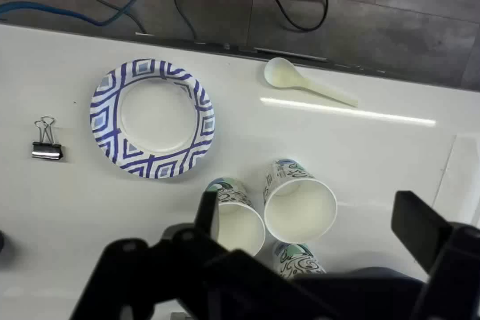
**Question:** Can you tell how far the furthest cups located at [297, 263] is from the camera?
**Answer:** 449 mm

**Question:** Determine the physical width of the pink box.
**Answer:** I'd need a view that shows the pink box, and this one doesn't.

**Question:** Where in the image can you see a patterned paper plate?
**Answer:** [153, 117]

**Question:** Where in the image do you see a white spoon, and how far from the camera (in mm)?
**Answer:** [302, 80], 438 mm

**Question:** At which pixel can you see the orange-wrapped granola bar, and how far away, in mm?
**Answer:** No orange-wrapped granola bar in view, so I can't say.

